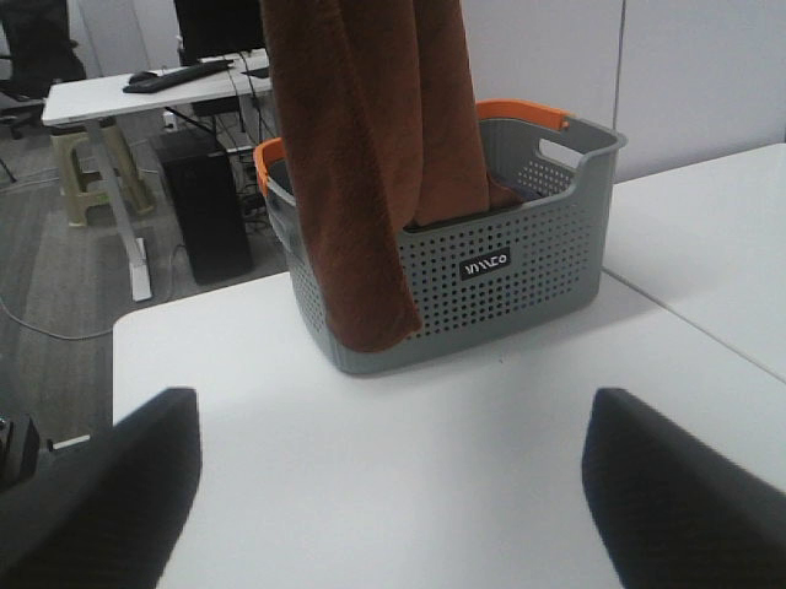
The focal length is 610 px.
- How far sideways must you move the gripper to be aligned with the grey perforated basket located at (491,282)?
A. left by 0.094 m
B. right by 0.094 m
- B. right by 0.094 m
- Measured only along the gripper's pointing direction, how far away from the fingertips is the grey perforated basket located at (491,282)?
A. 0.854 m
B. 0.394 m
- B. 0.394 m
